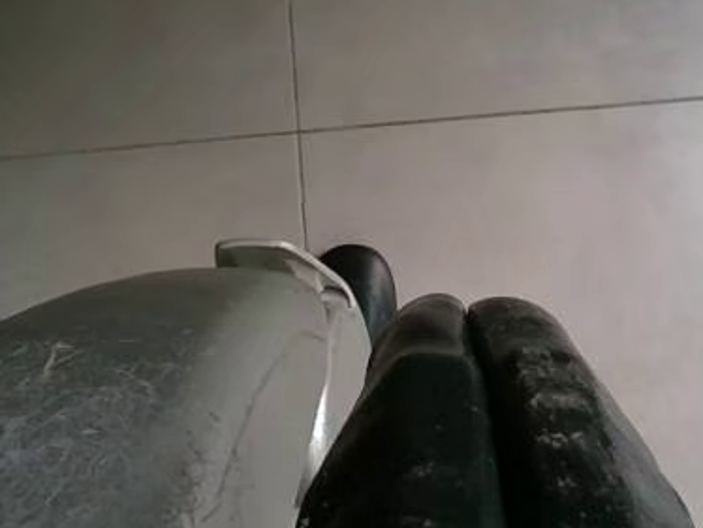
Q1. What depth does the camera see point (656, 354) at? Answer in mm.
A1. 615 millimetres.

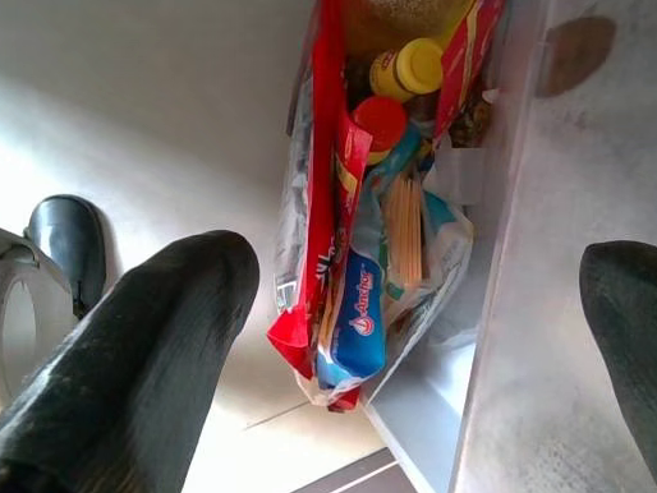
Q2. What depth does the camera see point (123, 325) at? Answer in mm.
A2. 65 millimetres.

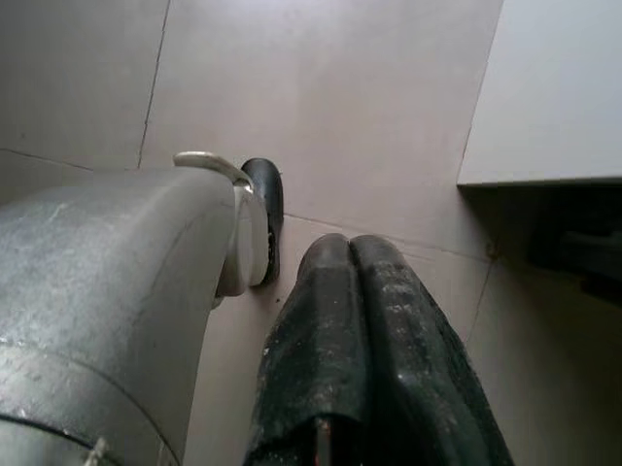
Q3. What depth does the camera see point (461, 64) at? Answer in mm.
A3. 612 millimetres.

